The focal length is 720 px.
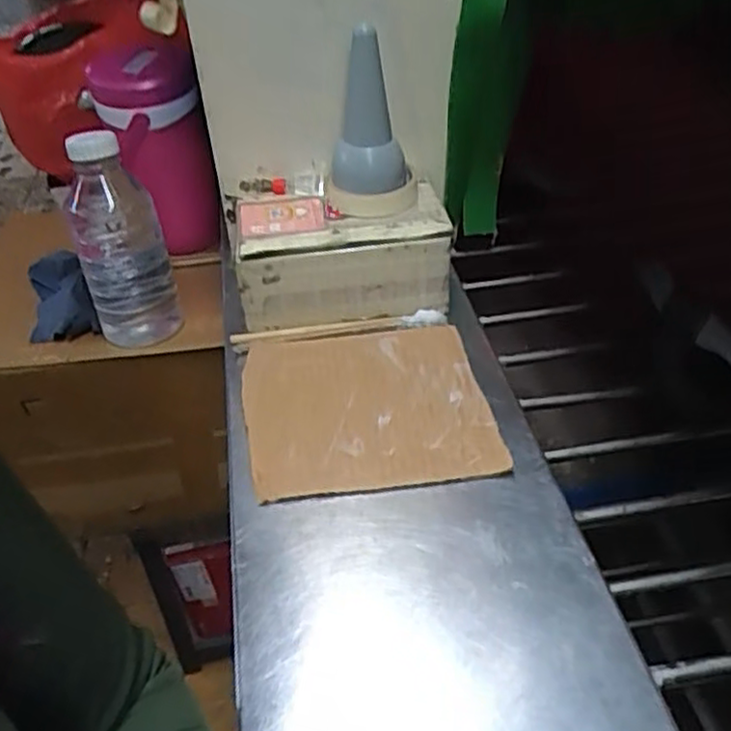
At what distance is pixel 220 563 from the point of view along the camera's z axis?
42.61 inches

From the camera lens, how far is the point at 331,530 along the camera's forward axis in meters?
0.494

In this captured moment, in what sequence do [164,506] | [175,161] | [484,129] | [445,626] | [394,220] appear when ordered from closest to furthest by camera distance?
[445,626]
[394,220]
[484,129]
[175,161]
[164,506]

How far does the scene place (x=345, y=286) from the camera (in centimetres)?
64.0

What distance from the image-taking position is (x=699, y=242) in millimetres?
874

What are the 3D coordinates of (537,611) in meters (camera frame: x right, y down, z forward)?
(0.107, 0.153, 0.444)

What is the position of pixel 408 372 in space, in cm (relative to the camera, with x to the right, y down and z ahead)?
(3.6, 0.6, 60.2)

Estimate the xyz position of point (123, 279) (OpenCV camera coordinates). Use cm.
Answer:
(-26.8, -9.6, 79.5)

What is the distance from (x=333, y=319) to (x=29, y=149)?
567mm

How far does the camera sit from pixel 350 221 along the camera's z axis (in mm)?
638

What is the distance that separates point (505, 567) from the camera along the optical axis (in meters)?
0.471

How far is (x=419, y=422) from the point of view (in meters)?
0.558

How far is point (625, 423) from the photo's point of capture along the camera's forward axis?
69.3cm

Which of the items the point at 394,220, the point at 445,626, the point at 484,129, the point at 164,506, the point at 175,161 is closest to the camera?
the point at 445,626

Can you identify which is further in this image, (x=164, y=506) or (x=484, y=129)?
(x=164, y=506)

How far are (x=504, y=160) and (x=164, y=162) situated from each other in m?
0.396

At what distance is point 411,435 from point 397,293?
155 mm

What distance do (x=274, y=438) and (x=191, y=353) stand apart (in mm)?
244

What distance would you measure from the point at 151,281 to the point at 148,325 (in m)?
0.060

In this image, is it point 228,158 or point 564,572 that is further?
point 228,158

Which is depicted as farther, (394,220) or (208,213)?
(208,213)

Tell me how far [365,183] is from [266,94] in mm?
115

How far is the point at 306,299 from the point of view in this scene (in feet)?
2.098
